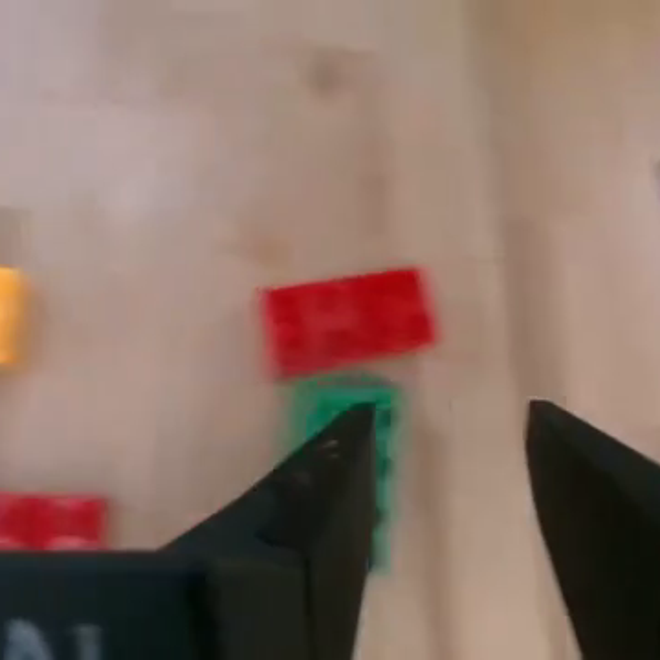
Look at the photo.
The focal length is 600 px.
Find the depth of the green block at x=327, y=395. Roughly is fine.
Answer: 0.23 m
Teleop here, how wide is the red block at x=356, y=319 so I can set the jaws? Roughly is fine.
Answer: 0.03 m
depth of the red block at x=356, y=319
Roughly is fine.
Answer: 0.22 m
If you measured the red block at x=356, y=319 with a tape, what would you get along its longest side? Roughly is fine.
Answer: 0.06 m
